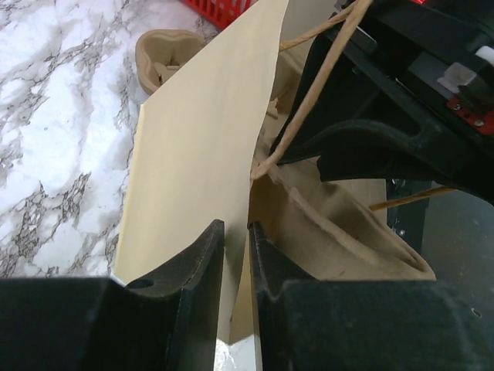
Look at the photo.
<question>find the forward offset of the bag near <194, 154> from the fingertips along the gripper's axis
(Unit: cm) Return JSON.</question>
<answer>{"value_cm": 5.7}</answer>
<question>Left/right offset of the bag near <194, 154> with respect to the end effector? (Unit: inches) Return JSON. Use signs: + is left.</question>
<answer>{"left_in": 1.1}</answer>
